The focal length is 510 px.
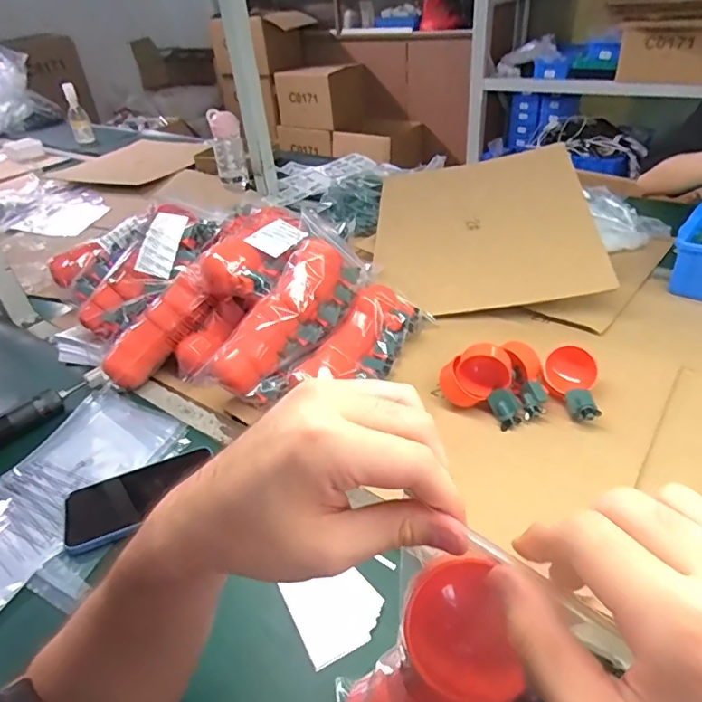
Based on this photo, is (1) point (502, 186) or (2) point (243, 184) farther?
(2) point (243, 184)

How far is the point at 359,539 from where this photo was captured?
0.214m

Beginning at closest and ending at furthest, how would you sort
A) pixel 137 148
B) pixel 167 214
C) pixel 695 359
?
pixel 695 359, pixel 167 214, pixel 137 148

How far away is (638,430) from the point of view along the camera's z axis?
0.576 meters

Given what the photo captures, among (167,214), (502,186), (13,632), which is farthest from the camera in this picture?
(502,186)

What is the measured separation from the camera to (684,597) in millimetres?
145

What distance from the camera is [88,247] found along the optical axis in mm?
851

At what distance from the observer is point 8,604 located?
18.76 inches

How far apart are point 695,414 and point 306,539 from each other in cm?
56.2

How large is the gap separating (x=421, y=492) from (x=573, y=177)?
89.8 cm

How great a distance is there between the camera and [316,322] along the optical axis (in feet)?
2.245

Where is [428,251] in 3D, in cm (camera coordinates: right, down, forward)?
(13.6, -17.6, 90.7)

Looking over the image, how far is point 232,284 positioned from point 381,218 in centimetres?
45.2

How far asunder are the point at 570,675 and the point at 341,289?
0.588m

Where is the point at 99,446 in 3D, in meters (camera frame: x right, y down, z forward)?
(-0.316, 0.120, 0.645)

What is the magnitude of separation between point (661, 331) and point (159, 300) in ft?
2.333

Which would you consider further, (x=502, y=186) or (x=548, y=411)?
(x=502, y=186)

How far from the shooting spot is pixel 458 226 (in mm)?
946

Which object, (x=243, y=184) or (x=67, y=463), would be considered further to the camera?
(x=243, y=184)

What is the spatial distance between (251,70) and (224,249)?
2.206 feet

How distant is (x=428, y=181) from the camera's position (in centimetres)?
112.1

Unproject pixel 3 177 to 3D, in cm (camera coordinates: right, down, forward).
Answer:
(-111.4, -55.5, 164.8)

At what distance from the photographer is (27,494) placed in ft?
1.956
